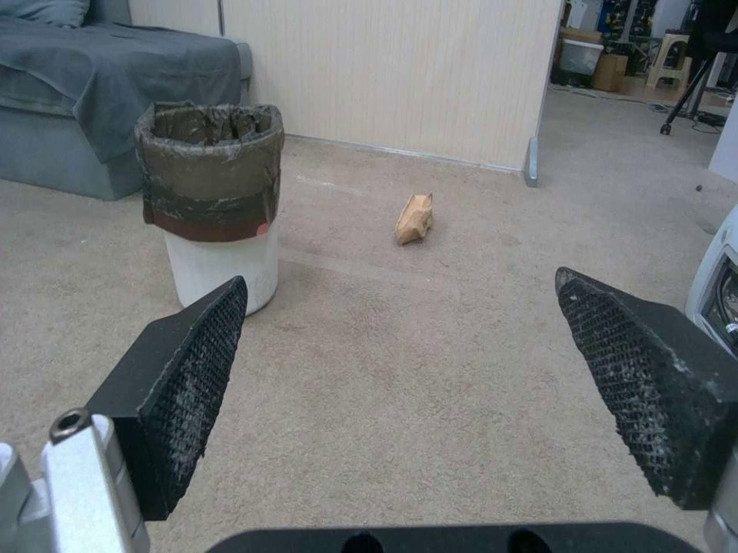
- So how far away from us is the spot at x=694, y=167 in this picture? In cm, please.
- The depth is 180.5 centimetres.
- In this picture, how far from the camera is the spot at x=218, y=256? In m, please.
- Close to 0.656 metres.
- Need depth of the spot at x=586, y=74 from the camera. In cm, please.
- It's about 352.0 centimetres away.
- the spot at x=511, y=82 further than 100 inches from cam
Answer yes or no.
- no
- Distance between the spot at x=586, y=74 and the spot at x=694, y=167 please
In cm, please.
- Around 205.7 centimetres, point to point.
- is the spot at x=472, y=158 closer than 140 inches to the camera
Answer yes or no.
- yes
